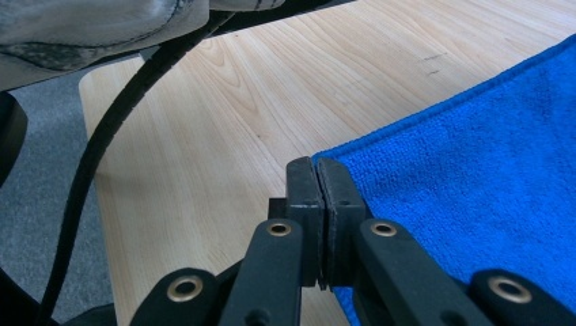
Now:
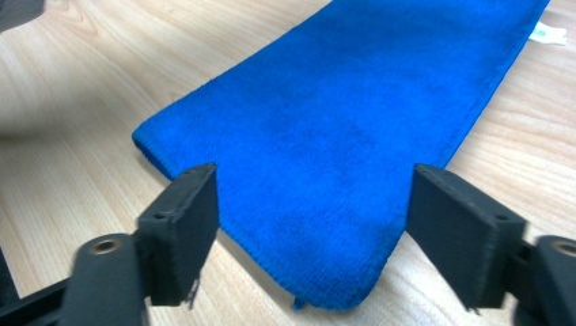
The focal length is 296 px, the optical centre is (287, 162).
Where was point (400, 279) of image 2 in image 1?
out of view
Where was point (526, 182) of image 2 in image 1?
out of view
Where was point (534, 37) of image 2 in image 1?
out of view
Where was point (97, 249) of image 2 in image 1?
on the gripper
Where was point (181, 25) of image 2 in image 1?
[359, 131]
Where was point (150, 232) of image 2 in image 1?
on the gripper
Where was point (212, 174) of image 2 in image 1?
on the gripper
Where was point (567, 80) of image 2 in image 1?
out of view
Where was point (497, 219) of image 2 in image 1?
on the gripper
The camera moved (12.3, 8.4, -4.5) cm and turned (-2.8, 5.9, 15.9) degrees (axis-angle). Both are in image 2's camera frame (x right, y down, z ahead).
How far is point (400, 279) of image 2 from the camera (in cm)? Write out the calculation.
Match in image 1: out of view, so can't triangulate
Estimated depth ≈ 12.8 cm
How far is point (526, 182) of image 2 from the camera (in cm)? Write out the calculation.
Match in image 1: out of view, so can't triangulate
Estimated depth ≈ 14.9 cm
